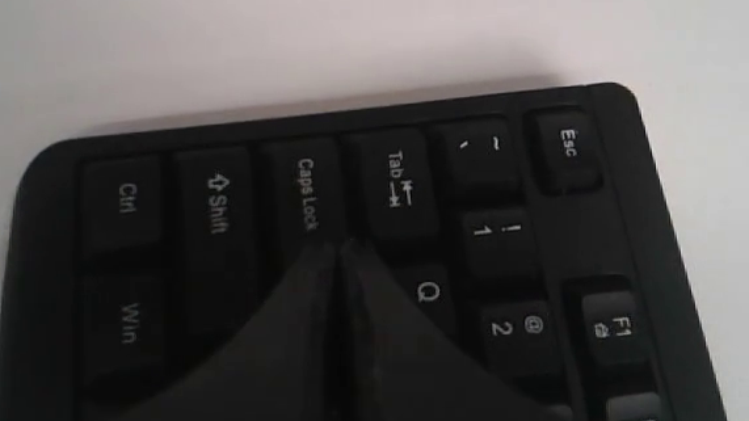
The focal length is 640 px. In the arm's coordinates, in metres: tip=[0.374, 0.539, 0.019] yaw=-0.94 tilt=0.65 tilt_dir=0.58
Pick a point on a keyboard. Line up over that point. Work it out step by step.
Keyboard: at (510, 209)
Where the gripper would land: (327, 324)
Offset right in the picture ≈ 0.036 m
Offset up in the picture ≈ 0.023 m
Picture right, in the arm's axes = (cos(yaw), sin(yaw)) = (cos(-0.94), sin(-0.94)) = (0.590, -0.808)
Picture up, in the arm's axes = (-sin(yaw), cos(yaw)) = (0.808, 0.590)
Move = offset right · picture right + offset up · picture up = 0.036 · (0.590, -0.808) + 0.023 · (0.808, 0.590) = (0.040, -0.016) m
New position = tip + move = (0.374, 0.539) + (0.040, -0.016) = (0.414, 0.523) m
Distance to move = √(0.040² + (-0.016)²) = 0.043 m
Lined up before moving (within 0.02 m)? 0.043 ≥ 0.02, so no
